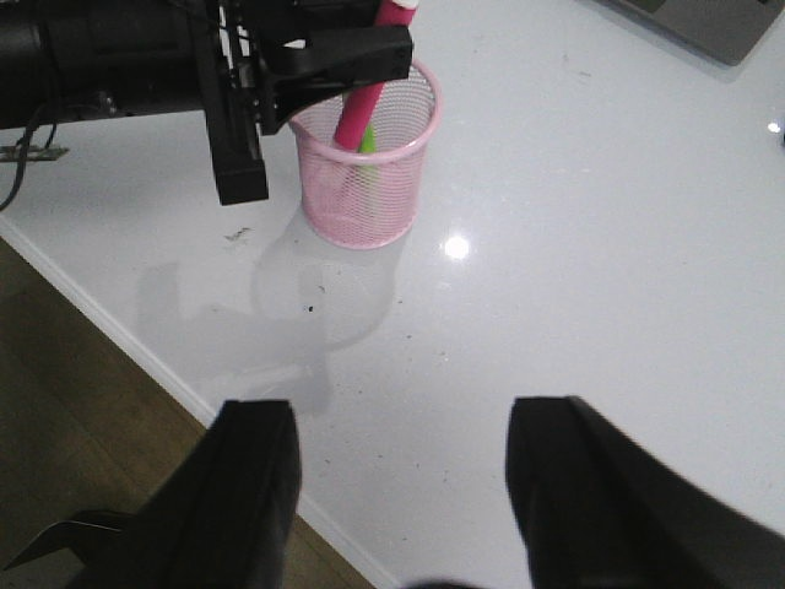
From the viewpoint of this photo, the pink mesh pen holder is 0.360 m away.
